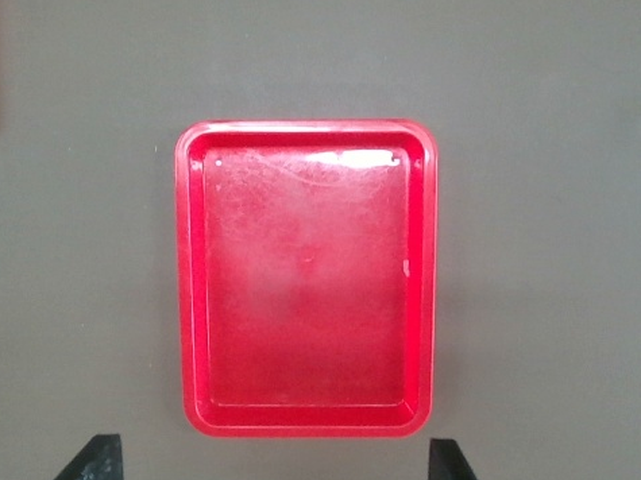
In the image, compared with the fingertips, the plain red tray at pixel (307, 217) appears higher.
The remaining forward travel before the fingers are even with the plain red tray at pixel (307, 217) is 16.1 inches.
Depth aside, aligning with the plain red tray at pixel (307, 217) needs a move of 0.2 inches to the right and 2.3 inches up.
